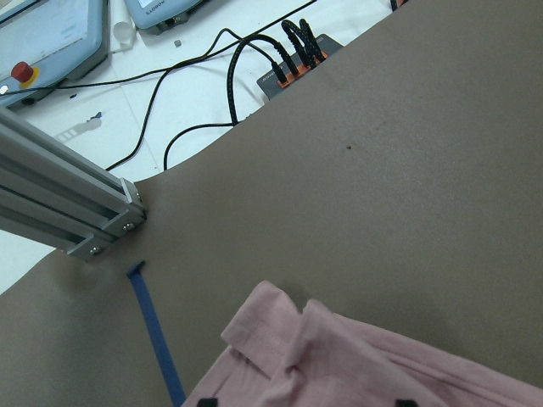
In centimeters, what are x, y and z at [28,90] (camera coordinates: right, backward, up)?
(-36.4, -58.3, 16.7)

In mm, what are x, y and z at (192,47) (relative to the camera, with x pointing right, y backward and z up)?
(-110, -539, 214)

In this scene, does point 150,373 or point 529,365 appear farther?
point 150,373

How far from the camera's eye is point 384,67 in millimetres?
296

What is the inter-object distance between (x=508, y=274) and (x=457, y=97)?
122 millimetres

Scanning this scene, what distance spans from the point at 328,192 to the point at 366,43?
129 millimetres

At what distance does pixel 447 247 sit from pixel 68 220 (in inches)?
9.85

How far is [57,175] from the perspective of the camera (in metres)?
0.242

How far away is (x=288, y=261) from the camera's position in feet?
0.867

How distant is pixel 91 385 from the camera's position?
279mm

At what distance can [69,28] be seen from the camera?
1.962 feet

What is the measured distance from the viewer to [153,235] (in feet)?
1.012

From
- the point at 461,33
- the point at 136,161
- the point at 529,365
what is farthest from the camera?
the point at 136,161

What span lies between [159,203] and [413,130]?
0.201 metres

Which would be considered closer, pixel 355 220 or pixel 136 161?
pixel 355 220

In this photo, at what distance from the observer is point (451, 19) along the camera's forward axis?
29.1 centimetres

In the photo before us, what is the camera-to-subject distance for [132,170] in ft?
1.605

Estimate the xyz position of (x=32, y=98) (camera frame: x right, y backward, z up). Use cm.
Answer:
(-36.9, -60.3, 16.0)

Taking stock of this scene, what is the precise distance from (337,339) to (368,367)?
2.1cm

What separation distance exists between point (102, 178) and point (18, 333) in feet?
0.506

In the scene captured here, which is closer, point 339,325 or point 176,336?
point 339,325

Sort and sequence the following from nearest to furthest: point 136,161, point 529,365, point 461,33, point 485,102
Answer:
1. point 529,365
2. point 485,102
3. point 461,33
4. point 136,161

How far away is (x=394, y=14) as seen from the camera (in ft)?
1.024
